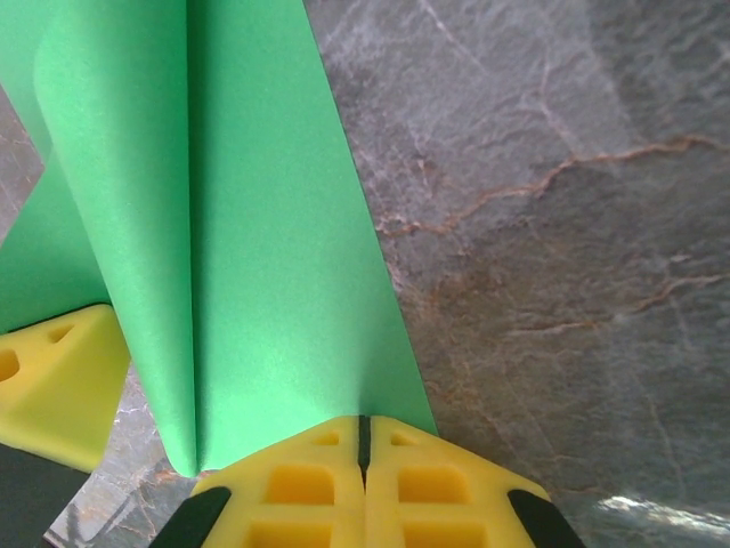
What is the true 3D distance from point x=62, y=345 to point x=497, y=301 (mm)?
Around 101 mm
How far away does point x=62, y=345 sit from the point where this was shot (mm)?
Around 105 mm
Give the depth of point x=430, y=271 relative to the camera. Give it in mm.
Around 69 mm
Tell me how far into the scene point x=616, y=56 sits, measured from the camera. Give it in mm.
Around 46 mm
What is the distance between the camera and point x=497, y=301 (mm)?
Around 65 mm
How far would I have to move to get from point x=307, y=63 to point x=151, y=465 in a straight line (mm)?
Around 176 mm
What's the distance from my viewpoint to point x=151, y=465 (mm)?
Around 179 mm
